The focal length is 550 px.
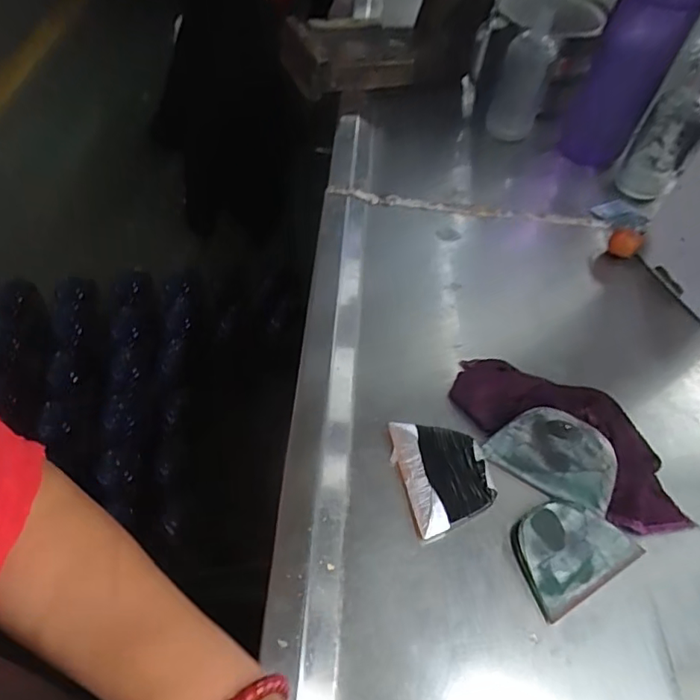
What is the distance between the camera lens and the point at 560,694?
29.7 cm

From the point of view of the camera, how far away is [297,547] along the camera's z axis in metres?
0.33

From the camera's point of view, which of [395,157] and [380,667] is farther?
[395,157]

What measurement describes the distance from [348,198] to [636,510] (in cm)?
38.4

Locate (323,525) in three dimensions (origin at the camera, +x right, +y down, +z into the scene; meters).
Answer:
(-0.018, 0.113, 0.343)

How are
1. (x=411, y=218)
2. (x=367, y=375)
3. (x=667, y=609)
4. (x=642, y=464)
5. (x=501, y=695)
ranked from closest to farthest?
(x=501, y=695)
(x=667, y=609)
(x=642, y=464)
(x=411, y=218)
(x=367, y=375)

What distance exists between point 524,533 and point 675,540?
108 millimetres

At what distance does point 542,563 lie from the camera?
1.116 ft

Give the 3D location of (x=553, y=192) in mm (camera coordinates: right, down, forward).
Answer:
(229, -173, 668)

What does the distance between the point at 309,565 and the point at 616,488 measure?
0.21 metres

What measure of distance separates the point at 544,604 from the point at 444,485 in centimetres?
9.2

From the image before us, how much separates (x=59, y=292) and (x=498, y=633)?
3.528 ft

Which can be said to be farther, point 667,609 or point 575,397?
point 575,397

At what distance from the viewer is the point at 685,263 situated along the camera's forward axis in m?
0.52

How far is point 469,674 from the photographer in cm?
29.7

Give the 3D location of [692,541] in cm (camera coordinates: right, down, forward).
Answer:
(22.9, 13.0, 37.3)

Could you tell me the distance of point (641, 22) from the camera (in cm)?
58.4

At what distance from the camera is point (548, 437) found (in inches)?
15.32

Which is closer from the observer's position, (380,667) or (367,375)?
(380,667)

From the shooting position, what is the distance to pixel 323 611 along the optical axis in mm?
310

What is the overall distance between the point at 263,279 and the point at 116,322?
287mm

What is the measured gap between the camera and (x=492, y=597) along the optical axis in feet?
1.08

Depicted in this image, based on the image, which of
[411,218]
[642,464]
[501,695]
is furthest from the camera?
[411,218]
